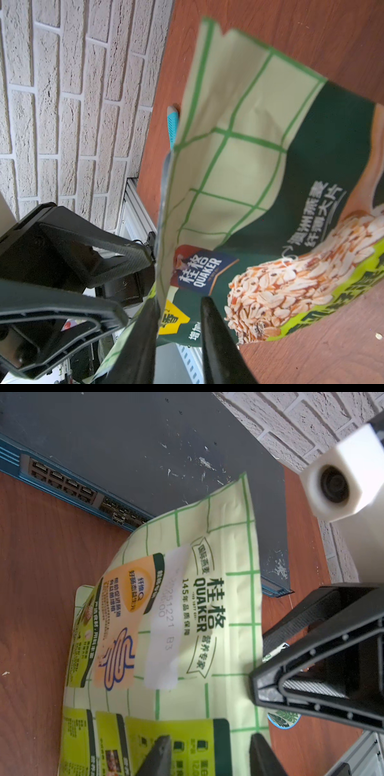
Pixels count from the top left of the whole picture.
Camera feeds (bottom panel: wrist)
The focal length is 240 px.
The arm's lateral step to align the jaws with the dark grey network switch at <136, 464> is 9.1 cm to the left.
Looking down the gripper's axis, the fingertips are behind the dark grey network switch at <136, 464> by 25.9 cm.
